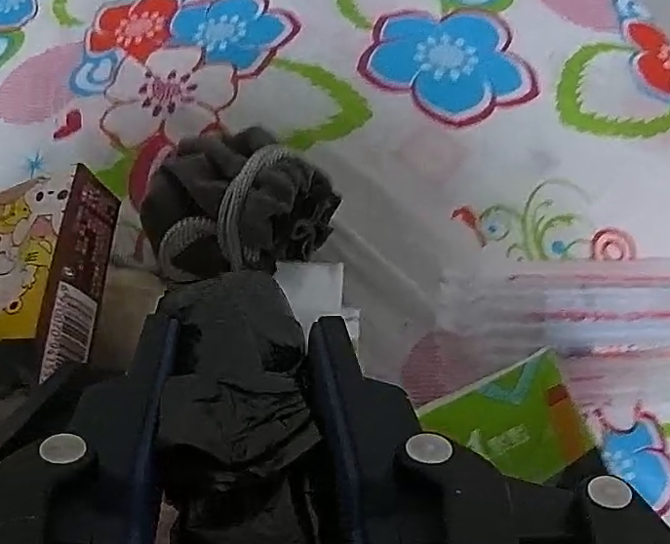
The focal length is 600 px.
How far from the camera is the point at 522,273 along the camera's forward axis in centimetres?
17.7

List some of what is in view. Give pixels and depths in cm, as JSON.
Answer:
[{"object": "grey pouch", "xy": [239, 209], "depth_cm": 17.3}]

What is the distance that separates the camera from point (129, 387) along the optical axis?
0.095 metres

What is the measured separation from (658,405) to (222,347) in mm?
138

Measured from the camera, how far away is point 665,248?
0.197 metres

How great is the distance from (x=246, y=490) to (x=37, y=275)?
0.086 meters

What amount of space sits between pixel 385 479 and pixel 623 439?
116mm

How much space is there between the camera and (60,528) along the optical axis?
2.66 inches

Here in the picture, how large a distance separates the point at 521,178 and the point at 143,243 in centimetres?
14.3

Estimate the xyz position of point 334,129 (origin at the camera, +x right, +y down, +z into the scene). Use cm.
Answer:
(0.0, -5.7, 23.8)

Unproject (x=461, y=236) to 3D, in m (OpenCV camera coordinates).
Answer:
(0.044, -0.012, 0.206)

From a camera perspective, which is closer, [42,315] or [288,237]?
[42,315]

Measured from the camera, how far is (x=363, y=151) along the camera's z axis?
0.230m

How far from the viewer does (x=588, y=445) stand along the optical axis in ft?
0.448

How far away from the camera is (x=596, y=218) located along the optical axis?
206 millimetres

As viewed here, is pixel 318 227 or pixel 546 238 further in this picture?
pixel 546 238

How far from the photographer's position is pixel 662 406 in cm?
16.7

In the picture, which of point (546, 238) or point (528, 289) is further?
point (546, 238)
